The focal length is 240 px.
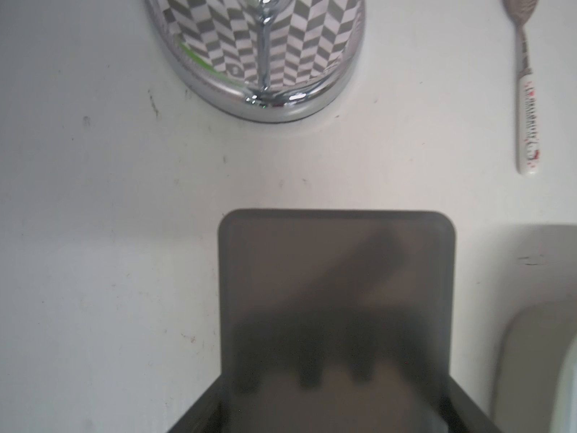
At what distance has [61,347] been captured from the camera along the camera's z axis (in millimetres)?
172

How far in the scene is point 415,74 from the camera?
0.204 meters

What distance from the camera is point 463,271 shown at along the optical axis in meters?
0.204

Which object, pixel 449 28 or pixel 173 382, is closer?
pixel 173 382

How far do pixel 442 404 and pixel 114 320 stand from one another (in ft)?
0.646

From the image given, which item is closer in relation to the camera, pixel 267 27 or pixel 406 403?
pixel 406 403

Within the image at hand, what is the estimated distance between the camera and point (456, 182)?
206mm

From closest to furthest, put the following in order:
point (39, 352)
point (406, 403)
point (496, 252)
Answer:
1. point (406, 403)
2. point (39, 352)
3. point (496, 252)

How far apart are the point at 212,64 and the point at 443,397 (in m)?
0.203

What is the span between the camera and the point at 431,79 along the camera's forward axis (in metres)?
0.206

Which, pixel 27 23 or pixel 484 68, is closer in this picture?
pixel 27 23

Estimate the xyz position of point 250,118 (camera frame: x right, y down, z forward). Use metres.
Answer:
(-0.027, -0.067, 0.184)

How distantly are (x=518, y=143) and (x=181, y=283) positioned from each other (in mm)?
316

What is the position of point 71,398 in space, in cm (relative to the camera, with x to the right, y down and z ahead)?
(-14.3, 11.3, 17.1)

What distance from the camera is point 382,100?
0.200 meters

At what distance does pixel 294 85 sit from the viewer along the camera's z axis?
0.175m

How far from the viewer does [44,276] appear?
0.172 m

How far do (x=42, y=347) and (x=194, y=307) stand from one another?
0.312 feet

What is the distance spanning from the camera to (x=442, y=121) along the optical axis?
0.206 meters

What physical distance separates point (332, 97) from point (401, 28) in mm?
92

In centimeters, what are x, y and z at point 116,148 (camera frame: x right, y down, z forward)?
(-11.7, -4.4, 17.9)

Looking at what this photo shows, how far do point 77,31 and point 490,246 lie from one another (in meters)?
0.358

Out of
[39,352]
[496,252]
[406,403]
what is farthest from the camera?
[496,252]
